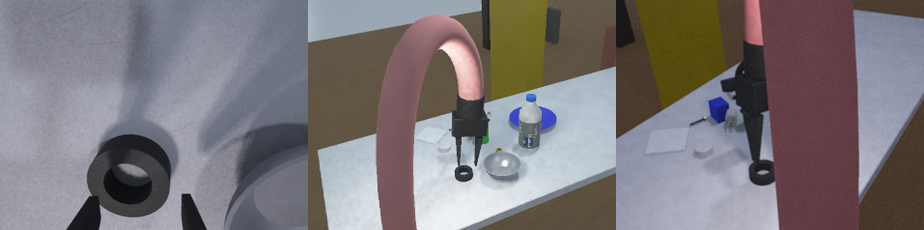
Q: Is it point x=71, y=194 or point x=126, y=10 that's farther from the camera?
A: point x=71, y=194
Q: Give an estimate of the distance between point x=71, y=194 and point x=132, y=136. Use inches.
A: 3.0
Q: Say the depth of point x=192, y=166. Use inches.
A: 6.4
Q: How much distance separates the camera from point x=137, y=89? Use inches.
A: 5.7
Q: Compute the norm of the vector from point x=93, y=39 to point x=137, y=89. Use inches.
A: 1.5
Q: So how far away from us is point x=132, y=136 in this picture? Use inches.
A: 6.1
